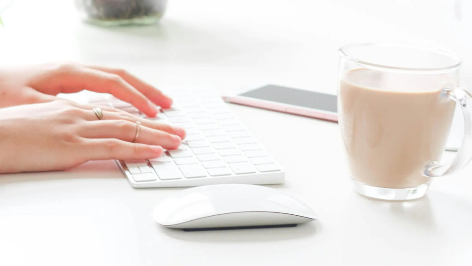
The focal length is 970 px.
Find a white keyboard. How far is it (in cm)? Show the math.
Position in the image: (200, 147)
Edges: (89, 101), (282, 171)
Apparent span = sqrt((282 - 89)^2 + (171 - 101)^2) = 205 px
Physical span: about 16.8 cm
Depth = focal length * physical span / apparent span = 970 * 16.8 / 205 = 79.5 cm
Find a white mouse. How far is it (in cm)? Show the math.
Position in the image: (232, 208)
Edges: (155, 208), (309, 208)
Apparent span = 309 - 155 = 154 px
Physical span: about 10.7 cm
Depth = focal length * physical span / apparent span = 970 * 10.7 / 154 = 67.4 cm
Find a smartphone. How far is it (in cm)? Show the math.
Position in the image: (290, 101)
Edges: (223, 96), (337, 107)
Apparent span = sqrt((337 - 223)^2 + (107 - 96)^2) = 115 px
Physical span: about 11.2 cm
Depth = focal length * physical span / apparent span = 970 * 11.2 / 115 = 94.5 cm
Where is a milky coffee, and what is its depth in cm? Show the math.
Position in the image: (393, 125)
Edges: (387, 187), (398, 72)
Apparent span = sqrt((398 - 387)^2 + (187 - 72)^2) = 116 px
Physical span: about 8.4 cm
Depth = focal length * physical span / apparent span = 970 * 8.4 / 116 = 70.2 cm
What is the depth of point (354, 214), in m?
0.713
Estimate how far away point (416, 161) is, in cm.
71.5
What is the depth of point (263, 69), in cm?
112.1
